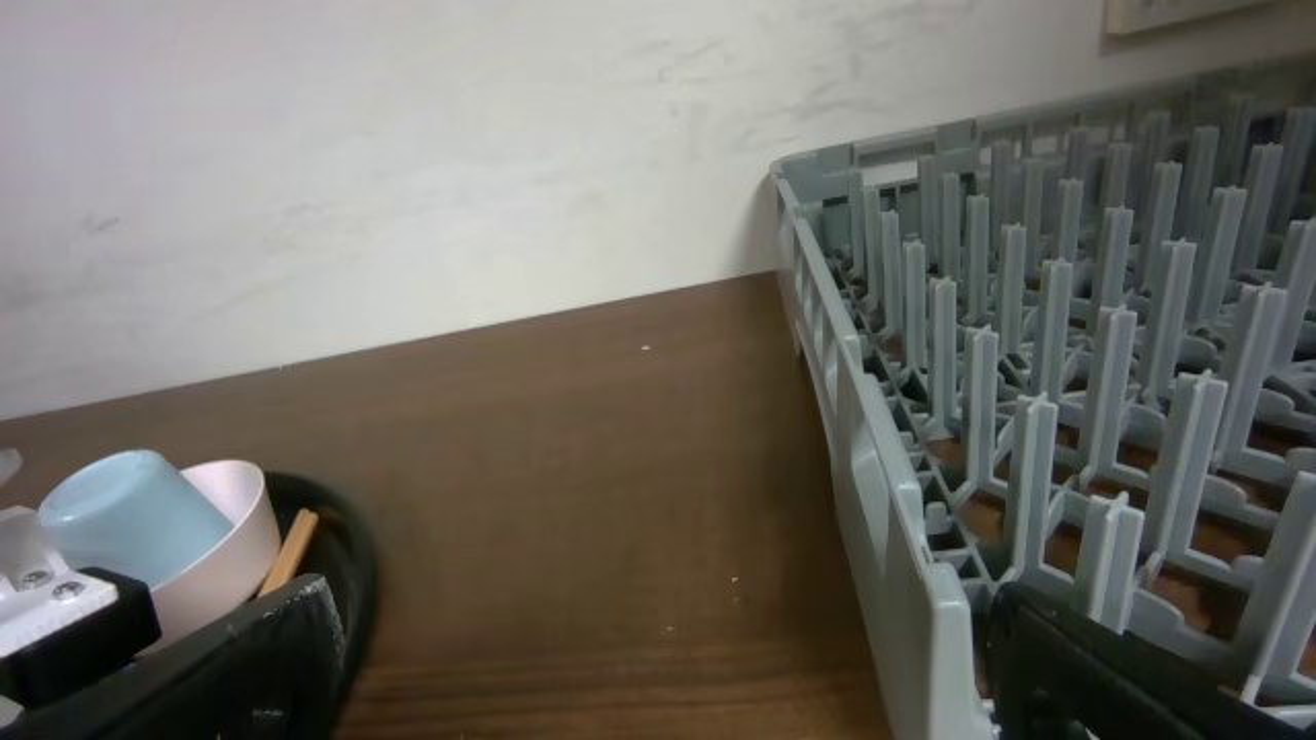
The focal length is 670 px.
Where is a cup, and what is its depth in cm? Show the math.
Position in the image: (130, 521)
Opposite edges: (78, 472), (178, 572)
Size in the image = √((178 - 78)² + (572 - 472)²) = 141 px
Real size ≈ 7.1 cm
Distance from the camera = focal length · real size / size in the image = 670 · 7.1 / 141 = 33.7 cm
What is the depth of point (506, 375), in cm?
54.6
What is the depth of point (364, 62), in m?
0.536
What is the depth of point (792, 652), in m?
0.273
